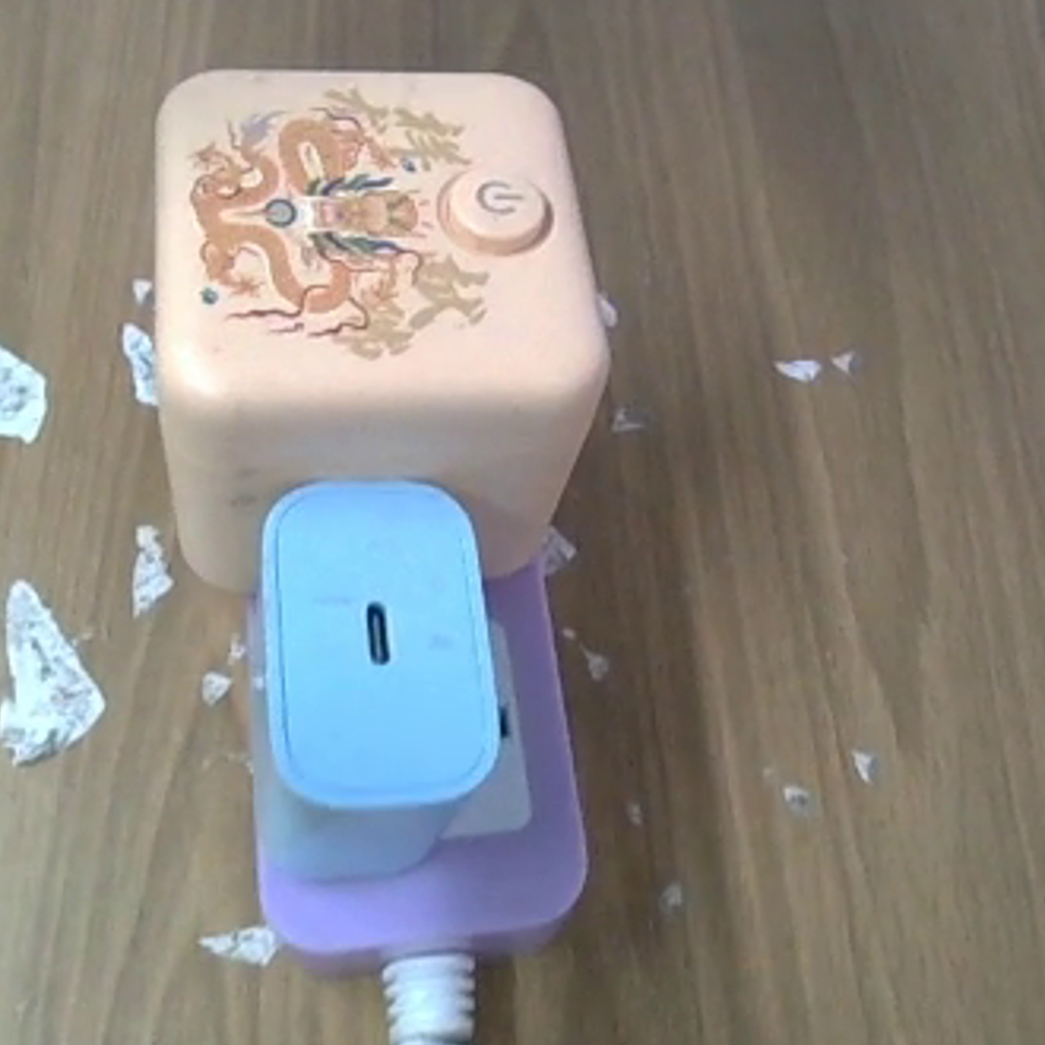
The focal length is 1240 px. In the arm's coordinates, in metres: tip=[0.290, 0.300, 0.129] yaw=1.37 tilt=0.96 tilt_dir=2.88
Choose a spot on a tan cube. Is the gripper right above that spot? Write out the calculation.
Tan cube: at (378, 305)
Where the gripper would land: (430, 1013)
Offset right in the picture ≈ -0.011 m
Offset up in the picture ≈ 0.073 m
Picture right, in the arm's axes = (cos(yaw), sin(yaw)) = (cos(1.37), sin(1.37)) = (0.199, 0.980)
Picture up, in the arm's axes = (-sin(yaw), cos(yaw)) = (-0.980, 0.199)
Move = offset right × picture right + offset up × picture up = -0.011 × (0.199, 0.980) + 0.073 × (-0.980, 0.199) = (-0.074, 0.004) m
Goal = tip + move = (0.290, 0.300) + (-0.074, 0.004) = (0.216, 0.304) m
Length of the move = √((-0.074)² + 0.004²) = 0.074 m
Lined up (within 0.02 m)? 0.074 ≥ 0.02, so no
